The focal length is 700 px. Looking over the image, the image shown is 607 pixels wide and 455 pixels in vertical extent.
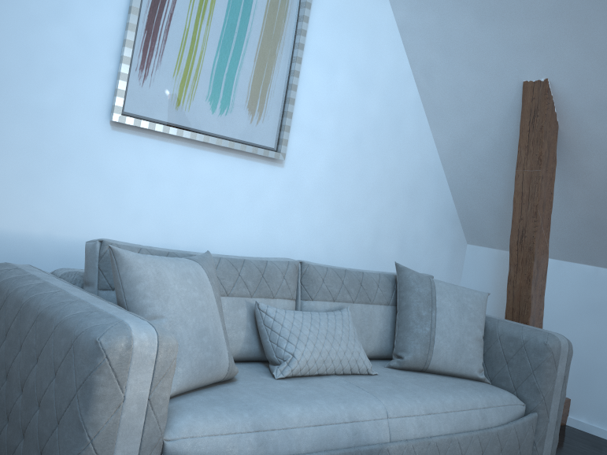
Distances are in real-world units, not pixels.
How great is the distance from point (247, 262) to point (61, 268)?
0.81 m

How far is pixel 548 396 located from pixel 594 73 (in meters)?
1.57

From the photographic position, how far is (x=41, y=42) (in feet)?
9.23

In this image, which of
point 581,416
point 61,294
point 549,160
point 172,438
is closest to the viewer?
point 172,438

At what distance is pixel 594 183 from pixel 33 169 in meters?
2.83

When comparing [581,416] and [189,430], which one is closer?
[189,430]

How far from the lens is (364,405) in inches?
100

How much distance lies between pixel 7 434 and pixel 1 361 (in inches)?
9.0

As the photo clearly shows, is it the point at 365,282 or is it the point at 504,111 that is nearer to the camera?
the point at 365,282

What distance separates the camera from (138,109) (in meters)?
3.08

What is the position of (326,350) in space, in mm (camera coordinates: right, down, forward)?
(91, 489, 2784)

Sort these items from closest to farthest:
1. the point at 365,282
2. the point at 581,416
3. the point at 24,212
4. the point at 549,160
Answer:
the point at 24,212
the point at 365,282
the point at 549,160
the point at 581,416

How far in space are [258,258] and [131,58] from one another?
1.03 m

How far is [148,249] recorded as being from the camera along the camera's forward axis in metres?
2.58

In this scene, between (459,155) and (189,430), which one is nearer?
(189,430)

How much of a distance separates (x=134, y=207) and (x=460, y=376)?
1681mm

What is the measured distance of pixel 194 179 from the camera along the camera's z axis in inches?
132

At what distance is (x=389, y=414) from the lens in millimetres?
2592

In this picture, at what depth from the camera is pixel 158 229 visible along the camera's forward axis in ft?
10.7

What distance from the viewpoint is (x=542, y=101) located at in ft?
11.8

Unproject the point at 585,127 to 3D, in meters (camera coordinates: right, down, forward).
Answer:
(1.47, -0.52, 3.59)

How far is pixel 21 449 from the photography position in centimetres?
199

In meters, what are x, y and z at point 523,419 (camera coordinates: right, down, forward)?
(0.98, 0.86, 3.11)
